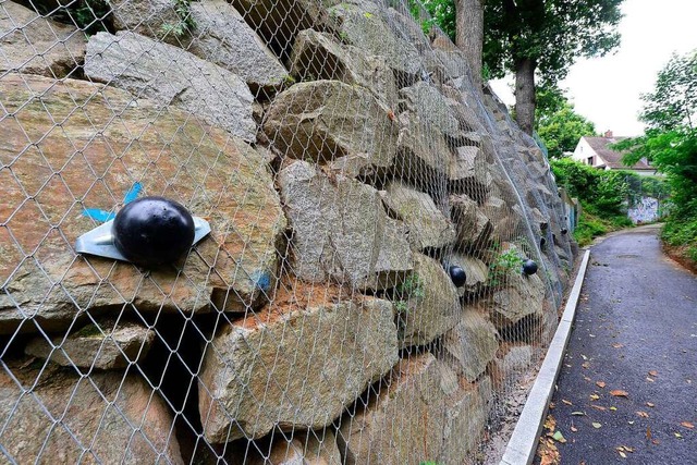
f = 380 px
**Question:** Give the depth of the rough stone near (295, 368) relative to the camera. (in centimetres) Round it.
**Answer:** Approximately 99 centimetres.

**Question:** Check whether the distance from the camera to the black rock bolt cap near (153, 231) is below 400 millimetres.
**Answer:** No.

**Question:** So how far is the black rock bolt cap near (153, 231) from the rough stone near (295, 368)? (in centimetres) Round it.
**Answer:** Approximately 49 centimetres.

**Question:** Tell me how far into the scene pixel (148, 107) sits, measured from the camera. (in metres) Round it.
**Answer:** Approximately 1.00 metres.

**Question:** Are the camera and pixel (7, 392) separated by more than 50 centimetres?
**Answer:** Yes.

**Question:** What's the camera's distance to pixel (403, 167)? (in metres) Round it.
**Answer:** Approximately 1.28 metres.

